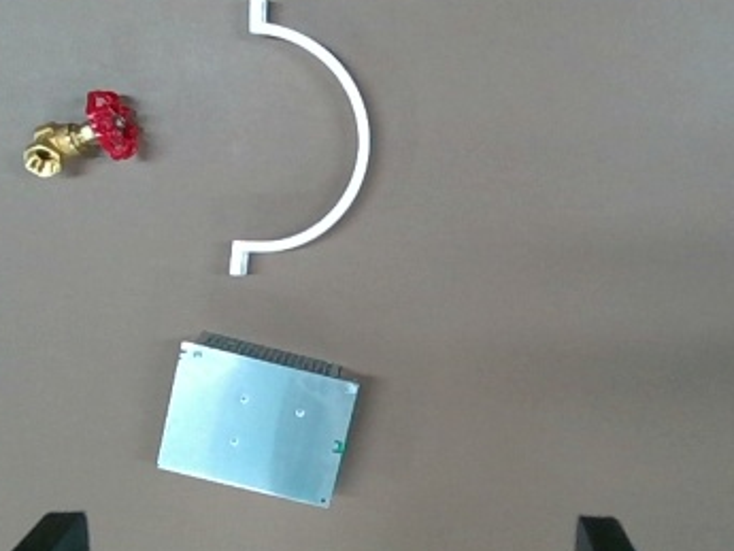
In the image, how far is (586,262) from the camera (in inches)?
23.98

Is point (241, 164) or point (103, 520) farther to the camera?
point (103, 520)

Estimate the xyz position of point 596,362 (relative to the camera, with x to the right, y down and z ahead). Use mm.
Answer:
(174, 65, 622)

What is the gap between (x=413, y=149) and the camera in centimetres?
59.9

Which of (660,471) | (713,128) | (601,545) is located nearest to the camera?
(601,545)

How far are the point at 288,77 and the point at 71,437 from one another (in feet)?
1.058

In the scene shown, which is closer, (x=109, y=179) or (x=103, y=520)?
(x=109, y=179)

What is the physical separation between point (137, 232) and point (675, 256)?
1.313 ft

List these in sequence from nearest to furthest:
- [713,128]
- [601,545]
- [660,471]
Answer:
1. [601,545]
2. [713,128]
3. [660,471]

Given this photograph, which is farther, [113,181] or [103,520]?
[103,520]

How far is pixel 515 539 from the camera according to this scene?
647mm

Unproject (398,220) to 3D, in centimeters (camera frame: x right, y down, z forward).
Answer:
(2.4, -4.1, 60.8)

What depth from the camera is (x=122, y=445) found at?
645 mm

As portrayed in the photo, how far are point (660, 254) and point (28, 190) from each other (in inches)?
18.55

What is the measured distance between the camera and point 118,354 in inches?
24.92

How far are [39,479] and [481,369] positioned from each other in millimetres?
355

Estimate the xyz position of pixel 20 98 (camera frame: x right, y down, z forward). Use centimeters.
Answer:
(-25.4, -13.0, 60.2)

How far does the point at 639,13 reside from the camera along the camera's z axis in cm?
57.7

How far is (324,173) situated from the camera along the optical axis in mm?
604

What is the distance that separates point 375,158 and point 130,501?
12.91 inches

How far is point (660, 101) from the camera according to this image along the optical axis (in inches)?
23.11

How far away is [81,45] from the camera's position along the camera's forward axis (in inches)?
23.40

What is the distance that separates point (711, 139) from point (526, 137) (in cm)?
13.5
